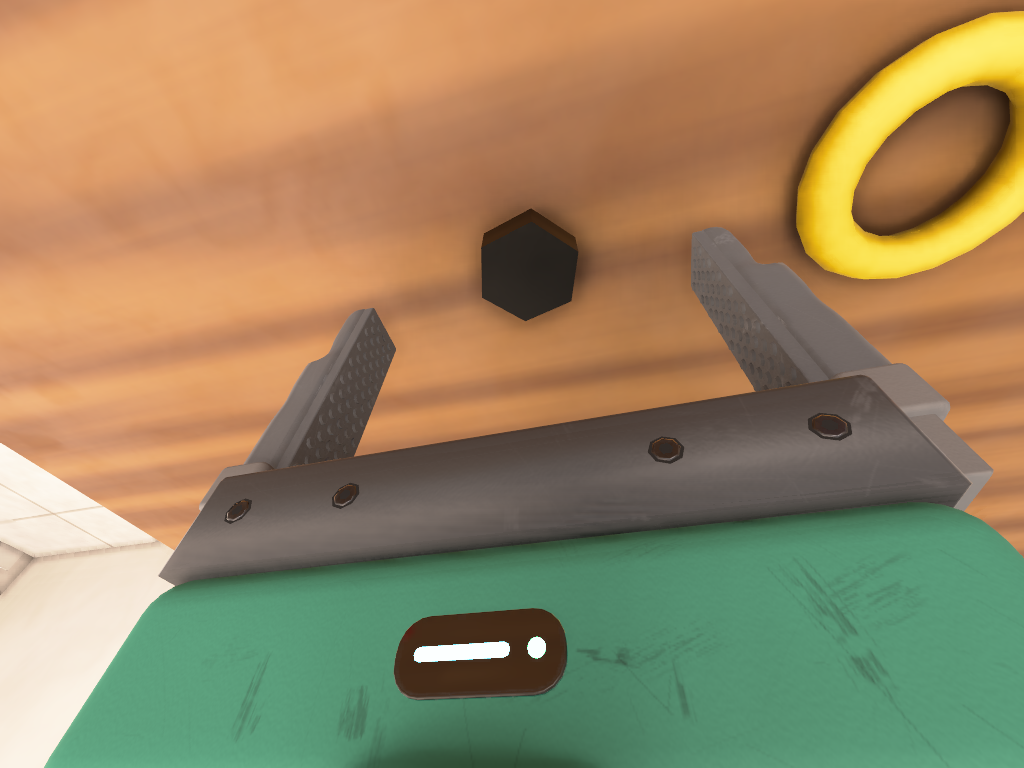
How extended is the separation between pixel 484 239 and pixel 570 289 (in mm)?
37

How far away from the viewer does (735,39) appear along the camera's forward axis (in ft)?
0.39

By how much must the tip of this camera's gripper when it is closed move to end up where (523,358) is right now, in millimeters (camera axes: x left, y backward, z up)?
(0, -48, -19)

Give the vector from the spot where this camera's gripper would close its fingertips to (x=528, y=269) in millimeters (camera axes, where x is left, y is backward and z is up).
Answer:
(0, -4, 11)

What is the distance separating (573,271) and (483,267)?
0.109 ft

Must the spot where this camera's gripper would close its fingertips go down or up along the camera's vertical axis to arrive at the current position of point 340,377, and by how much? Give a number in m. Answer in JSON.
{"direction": "down", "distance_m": 0.029}

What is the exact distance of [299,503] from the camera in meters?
0.07

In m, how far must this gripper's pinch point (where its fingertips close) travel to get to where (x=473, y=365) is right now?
0.06

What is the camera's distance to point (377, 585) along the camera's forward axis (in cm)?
5.4

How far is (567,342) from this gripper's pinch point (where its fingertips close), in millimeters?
48

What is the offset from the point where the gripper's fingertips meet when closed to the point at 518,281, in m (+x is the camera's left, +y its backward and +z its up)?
(0.003, -0.008, 0.007)

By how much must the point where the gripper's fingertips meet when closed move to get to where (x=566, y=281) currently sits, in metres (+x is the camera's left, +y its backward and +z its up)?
(-0.015, -0.007, 0.007)

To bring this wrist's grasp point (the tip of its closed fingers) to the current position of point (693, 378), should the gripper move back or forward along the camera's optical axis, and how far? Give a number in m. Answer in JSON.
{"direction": "forward", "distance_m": 0.054}

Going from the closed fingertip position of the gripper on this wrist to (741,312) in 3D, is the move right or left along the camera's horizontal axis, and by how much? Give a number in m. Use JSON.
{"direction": "right", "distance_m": 0.050}

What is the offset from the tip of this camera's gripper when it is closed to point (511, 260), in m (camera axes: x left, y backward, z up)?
(0.006, -0.002, 0.014)

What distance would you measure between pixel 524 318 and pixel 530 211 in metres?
0.04

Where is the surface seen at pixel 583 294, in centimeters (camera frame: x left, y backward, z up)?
(-3.0, -17.5, 3.7)

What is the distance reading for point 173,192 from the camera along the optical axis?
0.496ft

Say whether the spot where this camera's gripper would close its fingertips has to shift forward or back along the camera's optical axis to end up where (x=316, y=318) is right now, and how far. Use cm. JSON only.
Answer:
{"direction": "forward", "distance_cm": 3.6}

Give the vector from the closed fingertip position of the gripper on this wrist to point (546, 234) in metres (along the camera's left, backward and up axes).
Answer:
(-0.006, 0.004, 0.021)
